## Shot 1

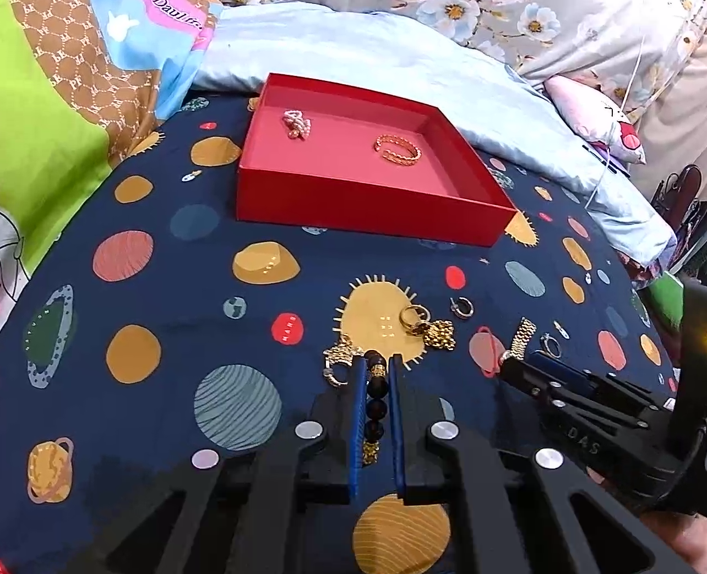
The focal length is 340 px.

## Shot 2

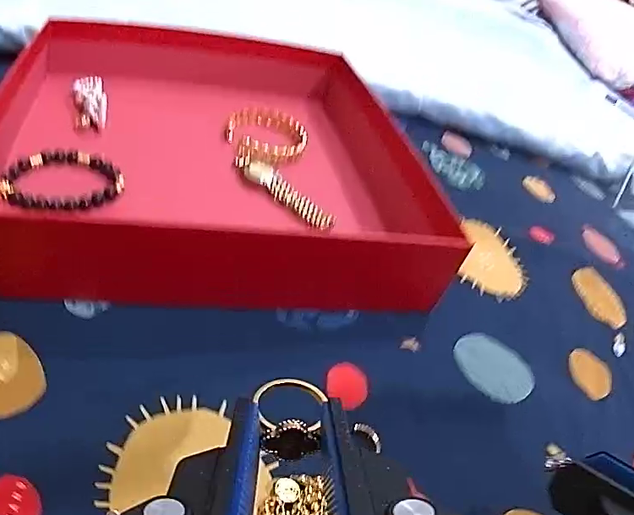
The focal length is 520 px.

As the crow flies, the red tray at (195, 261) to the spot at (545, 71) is 29.9 inches.
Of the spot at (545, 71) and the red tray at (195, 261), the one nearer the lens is the red tray at (195, 261).
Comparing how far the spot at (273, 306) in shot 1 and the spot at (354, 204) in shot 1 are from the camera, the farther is the spot at (354, 204) in shot 1.
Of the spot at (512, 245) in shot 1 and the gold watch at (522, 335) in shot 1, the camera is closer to the gold watch at (522, 335) in shot 1.
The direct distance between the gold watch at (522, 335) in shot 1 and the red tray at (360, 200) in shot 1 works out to 6.7 inches.
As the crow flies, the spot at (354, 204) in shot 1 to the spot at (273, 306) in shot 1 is 3.9 inches.
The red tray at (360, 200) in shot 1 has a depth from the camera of 9.8 inches.
